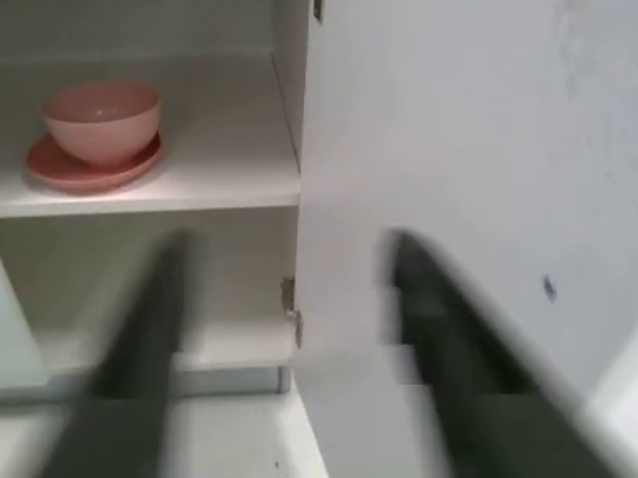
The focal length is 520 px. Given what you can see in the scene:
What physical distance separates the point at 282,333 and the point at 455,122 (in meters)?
0.539

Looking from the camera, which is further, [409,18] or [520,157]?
[409,18]

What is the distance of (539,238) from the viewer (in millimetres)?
247

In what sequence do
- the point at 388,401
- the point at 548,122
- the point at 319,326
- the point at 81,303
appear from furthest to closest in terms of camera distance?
1. the point at 81,303
2. the point at 319,326
3. the point at 388,401
4. the point at 548,122

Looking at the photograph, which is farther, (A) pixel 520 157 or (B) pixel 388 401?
(B) pixel 388 401

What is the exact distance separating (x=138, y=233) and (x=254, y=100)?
0.342 meters

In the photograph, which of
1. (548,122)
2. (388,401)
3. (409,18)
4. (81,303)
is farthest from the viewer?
(81,303)

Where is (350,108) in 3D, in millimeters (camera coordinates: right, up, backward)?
(24, 105, -425)

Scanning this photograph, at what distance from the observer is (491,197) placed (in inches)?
10.80

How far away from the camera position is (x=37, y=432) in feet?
2.432

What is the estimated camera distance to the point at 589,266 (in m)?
0.222

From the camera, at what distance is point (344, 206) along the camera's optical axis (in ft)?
1.551

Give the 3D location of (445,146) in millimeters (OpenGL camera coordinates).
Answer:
(71, 52, -306)

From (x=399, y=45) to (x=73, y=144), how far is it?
408 mm

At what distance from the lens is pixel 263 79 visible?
0.781 m

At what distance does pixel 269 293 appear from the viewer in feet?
2.699

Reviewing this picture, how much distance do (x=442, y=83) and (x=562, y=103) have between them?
0.090 metres

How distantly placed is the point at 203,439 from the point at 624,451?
0.636m

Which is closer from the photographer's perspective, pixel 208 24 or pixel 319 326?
pixel 319 326

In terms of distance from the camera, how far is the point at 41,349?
72.3 centimetres

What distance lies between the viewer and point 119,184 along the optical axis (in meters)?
0.579

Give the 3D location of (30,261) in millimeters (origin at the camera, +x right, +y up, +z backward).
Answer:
(-504, -40, -836)

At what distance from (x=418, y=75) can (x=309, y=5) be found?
19.5 cm
